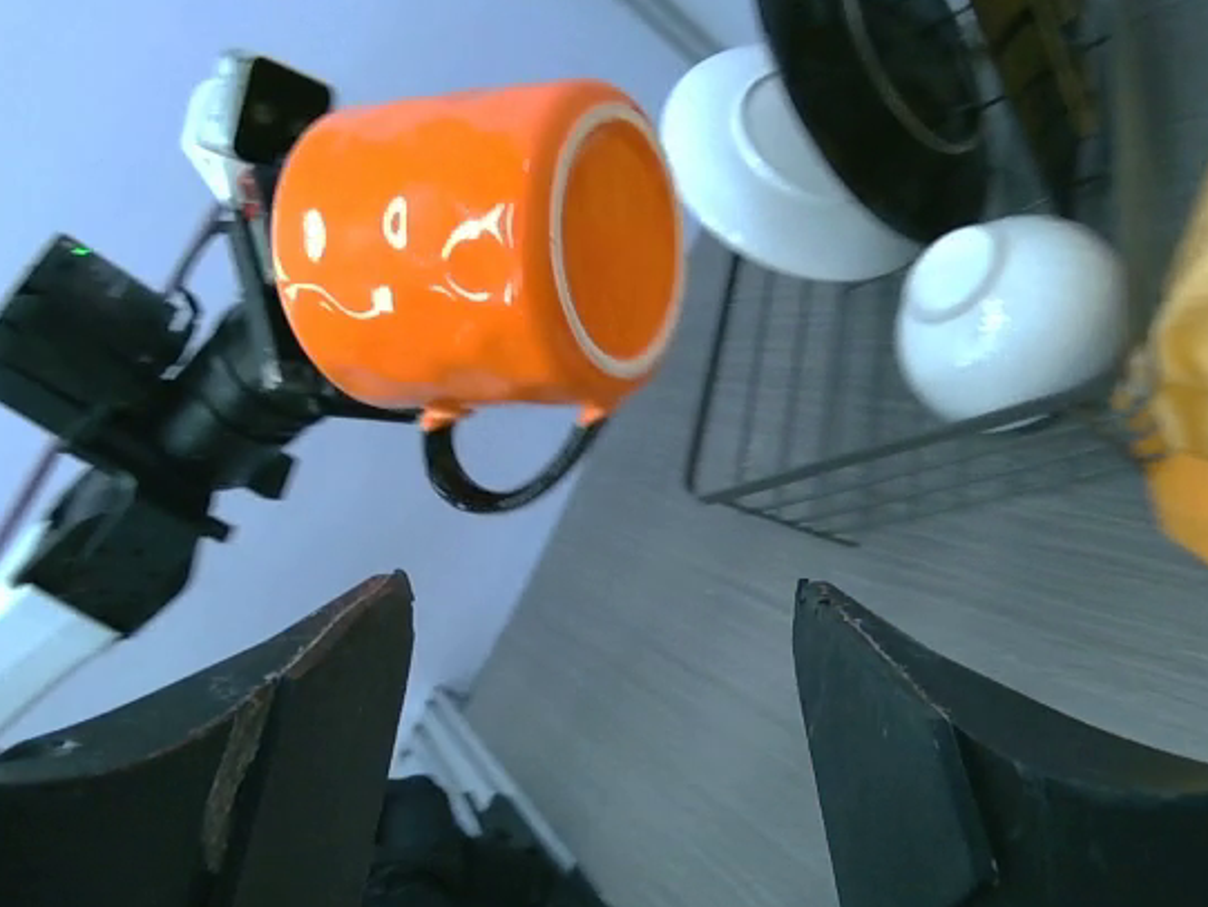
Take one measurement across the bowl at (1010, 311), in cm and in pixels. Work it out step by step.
Physical span ≈ 11.3 cm
Edge pixels: (896, 320), (1126, 320)
Span in the image = 1126 − 896 = 230 px
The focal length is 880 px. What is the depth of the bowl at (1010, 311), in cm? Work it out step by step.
Depth = focal length × physical span ÷ span in the image = 880 × 11.3 ÷ 230 = 43.2 cm
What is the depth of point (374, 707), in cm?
12.4
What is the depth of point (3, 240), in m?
0.671
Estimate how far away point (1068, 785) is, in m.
0.060
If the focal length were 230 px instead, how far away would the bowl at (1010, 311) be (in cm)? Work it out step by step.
Depth = focal length × physical span ÷ span in the image = 230 × 11.3 ÷ 230 = 11.3 cm
